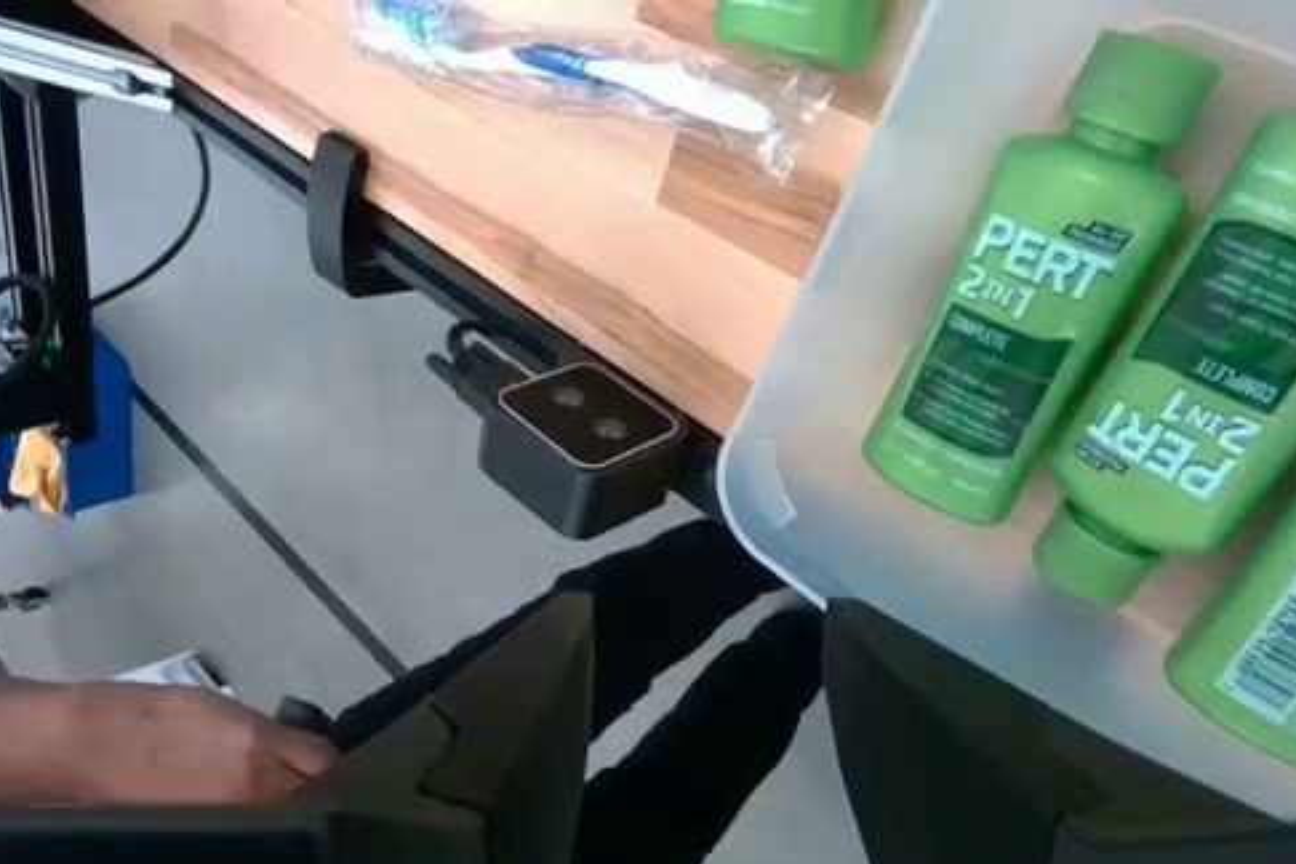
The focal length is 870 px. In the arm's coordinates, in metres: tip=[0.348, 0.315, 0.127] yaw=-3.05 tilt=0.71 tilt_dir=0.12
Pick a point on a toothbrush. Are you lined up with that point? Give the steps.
Toothbrush: pixel (718, 105)
Spot straight below the gripper: (1010, 432)
Error right in the image ~ -0.091 m
Error up in the image ~ 0.067 m
Image right, in the arm's axes = (cos(yaw), sin(yaw)) = (cos(-3.05), sin(-3.05)) = (-0.996, -0.091)
Image up, in the arm's axes = (-sin(yaw), cos(yaw)) = (0.091, -0.996)
Move = error right * image right + error up * image up = -0.091 * (-0.996, -0.091) + 0.067 * (0.091, -0.996) = (0.097, -0.058) m
Goal = tip + move = (0.348, 0.315) + (0.097, -0.058) = (0.445, 0.257) m
Length of the move = sqrt(0.097**2 + (-0.058)**2) = 0.113 m
Lined up (within 0.02 m)? 0.113 >= 0.02, so no
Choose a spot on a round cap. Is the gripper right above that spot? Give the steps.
Round cap: pixel (1145, 81)
Spot straight below the gripper: (1010, 432)
Error right in the image ~ 0.011 m
Error up in the image ~ 0.069 m
Image right, in the arm's axes = (cos(yaw), sin(yaw)) = (cos(-3.05), sin(-3.05)) = (-0.996, -0.091)
Image up, in the arm's axes = (-sin(yaw), cos(yaw)) = (0.091, -0.996)
Move = error right * image right + error up * image up = 0.011 * (-0.996, -0.091) + 0.069 * (0.091, -0.996) = (-0.005, -0.070) m
Goal = tip + move = (0.348, 0.315) + (-0.005, -0.070) = (0.343, 0.245) m
Length of the move = sqrt((-0.005)**2 + (-0.070)**2) = 0.070 m
Lined up (within 0.02 m)? 0.070 >= 0.02, so no
